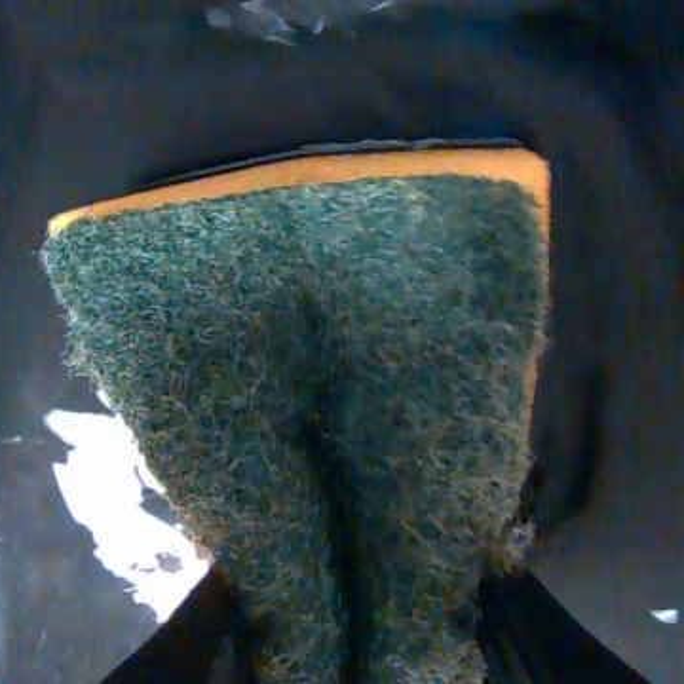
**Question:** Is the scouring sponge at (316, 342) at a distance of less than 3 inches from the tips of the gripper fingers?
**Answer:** Yes

